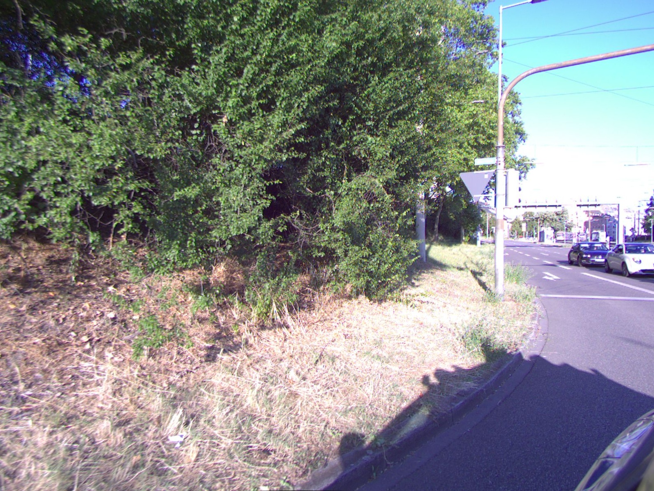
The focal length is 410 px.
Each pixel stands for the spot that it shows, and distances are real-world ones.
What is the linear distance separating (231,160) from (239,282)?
5.31 feet

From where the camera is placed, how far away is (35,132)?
2.89m

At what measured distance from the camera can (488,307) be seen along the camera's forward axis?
8493mm

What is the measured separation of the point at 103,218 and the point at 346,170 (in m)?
3.83

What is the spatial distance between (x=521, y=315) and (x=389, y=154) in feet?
12.7

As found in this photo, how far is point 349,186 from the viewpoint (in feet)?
18.7

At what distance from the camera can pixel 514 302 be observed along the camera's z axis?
30.5 feet

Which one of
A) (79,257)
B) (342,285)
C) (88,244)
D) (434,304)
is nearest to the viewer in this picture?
(79,257)

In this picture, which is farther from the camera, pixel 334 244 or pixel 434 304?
pixel 434 304

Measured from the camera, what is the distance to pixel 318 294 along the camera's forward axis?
620 centimetres

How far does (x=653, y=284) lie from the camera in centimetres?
1440

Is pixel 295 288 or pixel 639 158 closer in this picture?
pixel 295 288

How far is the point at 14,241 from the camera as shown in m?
4.65

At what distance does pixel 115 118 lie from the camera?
3104mm

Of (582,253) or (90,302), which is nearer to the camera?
(90,302)

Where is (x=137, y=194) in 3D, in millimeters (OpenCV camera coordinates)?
(-1717, -447, 3577)

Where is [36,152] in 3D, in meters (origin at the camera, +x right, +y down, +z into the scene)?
(-2.21, -0.68, 2.95)

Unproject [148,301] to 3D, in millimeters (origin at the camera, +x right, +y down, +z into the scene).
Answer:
(-2067, 623, 4588)

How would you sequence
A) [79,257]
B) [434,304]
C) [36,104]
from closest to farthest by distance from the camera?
[36,104]
[79,257]
[434,304]

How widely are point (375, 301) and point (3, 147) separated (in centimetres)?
536

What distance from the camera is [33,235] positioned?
16.3 ft

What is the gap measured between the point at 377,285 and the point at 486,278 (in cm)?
944

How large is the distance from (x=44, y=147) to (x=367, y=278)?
399 cm
